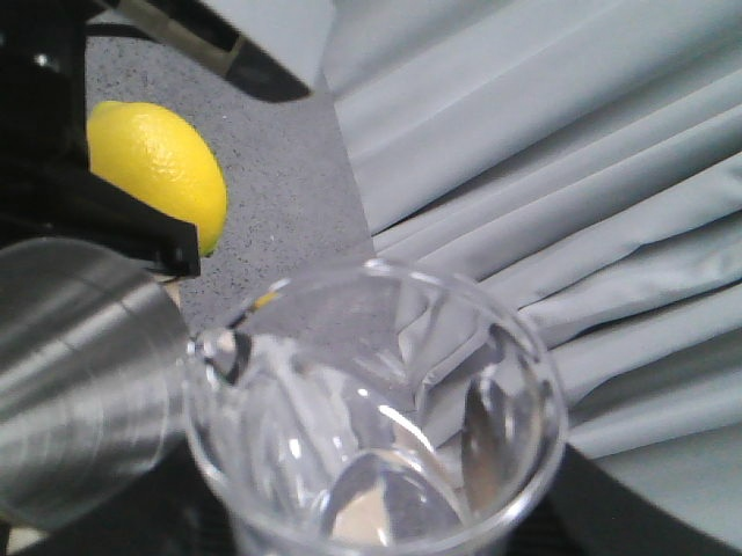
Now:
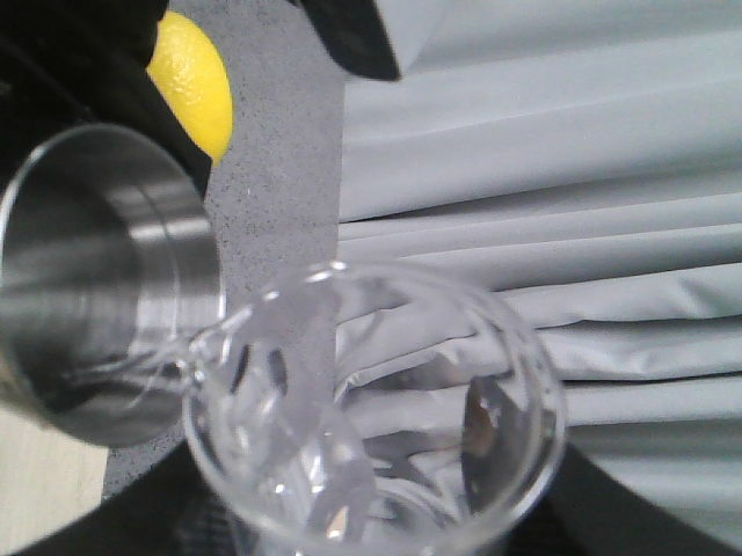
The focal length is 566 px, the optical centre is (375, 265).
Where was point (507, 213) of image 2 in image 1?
[529, 168]
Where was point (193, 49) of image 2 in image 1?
[162, 129]
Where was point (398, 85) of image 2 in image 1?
[382, 86]
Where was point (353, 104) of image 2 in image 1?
[347, 120]
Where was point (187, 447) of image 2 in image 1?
on the gripper
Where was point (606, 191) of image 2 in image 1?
[622, 109]
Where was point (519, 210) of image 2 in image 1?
[541, 160]
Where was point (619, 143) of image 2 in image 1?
[617, 57]
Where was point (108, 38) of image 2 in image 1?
[41, 156]
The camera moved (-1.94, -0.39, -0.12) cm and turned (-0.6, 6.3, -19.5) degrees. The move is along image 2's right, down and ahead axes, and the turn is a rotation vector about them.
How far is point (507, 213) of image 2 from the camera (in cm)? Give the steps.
Match in image 1: (529, 168)
Lens distortion: small
Corrected for the turn = (529, 168) rotated by (0.6, -6.3, 19.5) degrees = (489, 210)
Shift in x = 489 - 507 = -18 px
Pixels from centre = 489 - 375 = 114 px
Depth = (focal length * move right - pixels from centre * move ahead) / shift = (566 * (-1.94) - 114 * (-0.12)) / (-18) = (-1098.04 - (-13.68)) / (-18) = -1084.36 / (-18) = 60.2 cm
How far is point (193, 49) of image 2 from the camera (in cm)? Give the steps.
Match in image 1: (162, 129)
Lens distortion: small
Corrected for the turn = (162, 129) rotated by (0.6, -6.3, 19.5) degrees = (151, 39)
Shift in x = 151 - 193 = -42 px
Pixels from centre = 151 - 375 = -224 px
Depth = (focal length * move right - pixels from centre * move ahead) / shift = (566 * (-1.94) - (-224) * (-0.12)) / (-42) = (-1098.04 - 26.88) / (-42) = -1124.92 / (-42) = 26.8 cm
